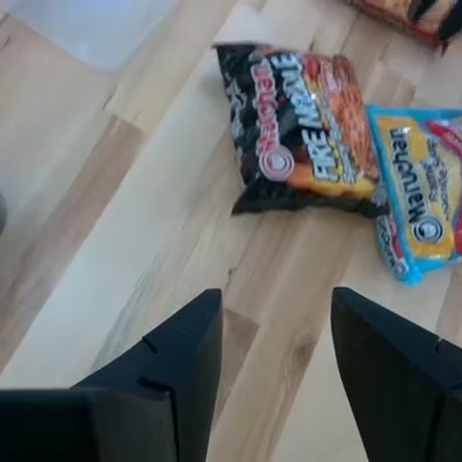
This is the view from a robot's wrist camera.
<question>the packet at [452, 222] less than 0.1 m from the end effector fingertips
A) No
B) Yes</question>
<answer>A)</answer>
